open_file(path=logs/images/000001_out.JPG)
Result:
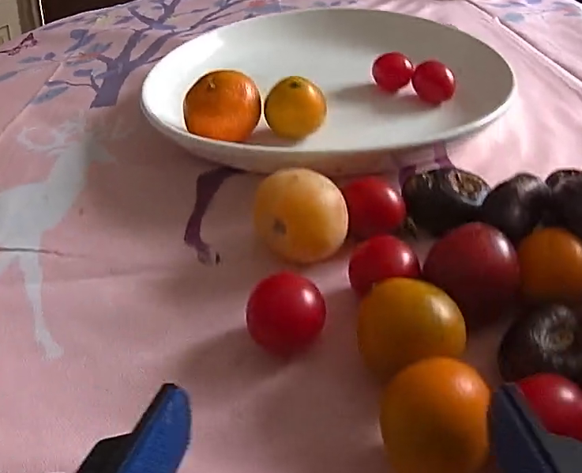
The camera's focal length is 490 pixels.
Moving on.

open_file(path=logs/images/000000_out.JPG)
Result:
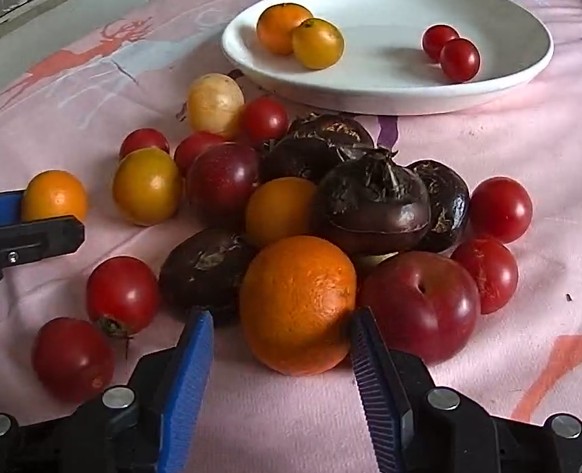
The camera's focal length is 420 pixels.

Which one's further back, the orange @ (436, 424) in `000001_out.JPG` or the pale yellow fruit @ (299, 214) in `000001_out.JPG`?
the pale yellow fruit
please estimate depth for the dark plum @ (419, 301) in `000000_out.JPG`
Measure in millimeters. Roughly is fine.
124 mm
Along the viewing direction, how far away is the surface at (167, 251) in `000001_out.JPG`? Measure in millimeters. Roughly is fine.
235 mm
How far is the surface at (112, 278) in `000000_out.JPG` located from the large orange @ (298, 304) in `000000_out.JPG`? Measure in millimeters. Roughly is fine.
73 mm
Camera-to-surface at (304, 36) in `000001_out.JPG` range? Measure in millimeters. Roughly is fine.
410 mm
